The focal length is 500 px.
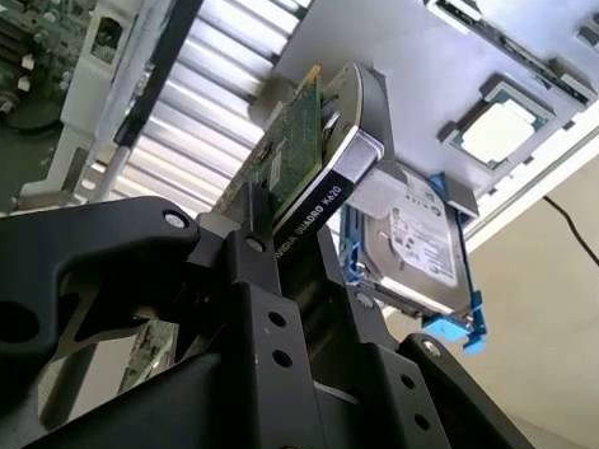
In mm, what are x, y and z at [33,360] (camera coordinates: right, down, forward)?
(-34, 18, 62)

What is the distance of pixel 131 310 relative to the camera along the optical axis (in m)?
0.100

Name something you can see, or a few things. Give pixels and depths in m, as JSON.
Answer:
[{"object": "gpu", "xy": [300, 151], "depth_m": 0.143}]

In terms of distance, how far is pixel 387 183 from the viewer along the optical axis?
0.289 m

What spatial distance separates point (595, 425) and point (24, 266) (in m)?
2.848

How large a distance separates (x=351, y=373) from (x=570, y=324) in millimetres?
2092

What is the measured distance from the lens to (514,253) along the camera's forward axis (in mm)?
1690

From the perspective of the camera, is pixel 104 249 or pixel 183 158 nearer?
pixel 104 249

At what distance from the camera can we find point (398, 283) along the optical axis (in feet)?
1.094

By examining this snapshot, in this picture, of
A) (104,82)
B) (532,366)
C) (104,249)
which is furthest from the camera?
(532,366)

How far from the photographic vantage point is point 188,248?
10.4cm

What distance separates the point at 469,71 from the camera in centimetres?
38.5

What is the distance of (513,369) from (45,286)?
2.328 metres

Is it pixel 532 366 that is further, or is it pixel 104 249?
pixel 532 366

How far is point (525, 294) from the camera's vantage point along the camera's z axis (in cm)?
181.5

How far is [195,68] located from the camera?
400mm

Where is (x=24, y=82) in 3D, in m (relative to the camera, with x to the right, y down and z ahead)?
(-0.207, -0.108, 0.366)

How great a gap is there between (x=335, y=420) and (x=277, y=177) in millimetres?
82
